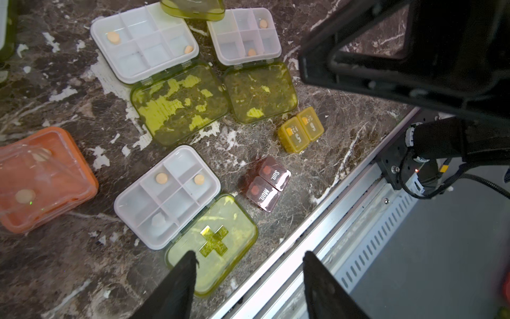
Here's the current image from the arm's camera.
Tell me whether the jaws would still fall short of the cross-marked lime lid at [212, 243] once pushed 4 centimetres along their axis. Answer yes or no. Yes
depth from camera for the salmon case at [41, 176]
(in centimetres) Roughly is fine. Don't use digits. Sixteen centimetres
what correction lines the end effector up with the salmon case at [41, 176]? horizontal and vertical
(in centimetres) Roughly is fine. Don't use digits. Left: eighteen centimetres, up: zero centimetres
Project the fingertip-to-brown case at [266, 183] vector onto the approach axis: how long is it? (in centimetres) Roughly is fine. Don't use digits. Twelve centimetres
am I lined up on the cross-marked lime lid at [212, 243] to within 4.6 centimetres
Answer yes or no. No
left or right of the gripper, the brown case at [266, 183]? Right
